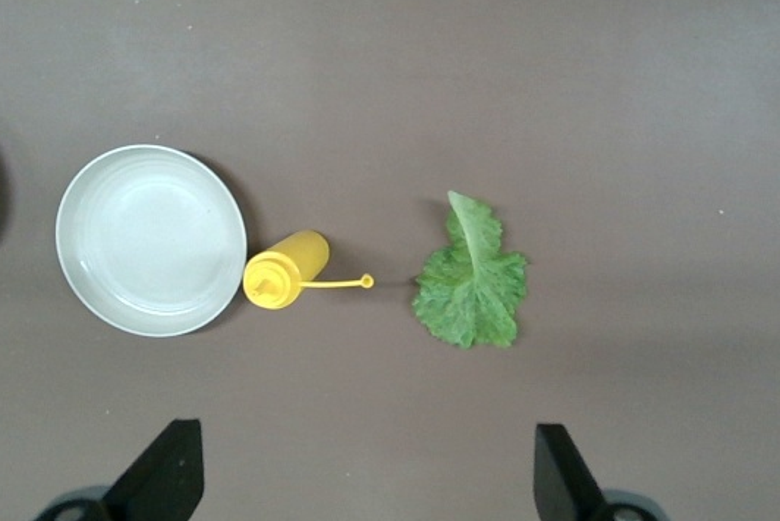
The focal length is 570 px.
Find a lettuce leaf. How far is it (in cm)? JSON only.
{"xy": [471, 282], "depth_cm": 57.5}
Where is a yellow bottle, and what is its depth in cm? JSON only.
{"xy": [285, 270], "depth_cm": 44.7}
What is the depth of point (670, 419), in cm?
61.1
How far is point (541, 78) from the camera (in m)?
0.564
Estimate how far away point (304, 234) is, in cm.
56.7
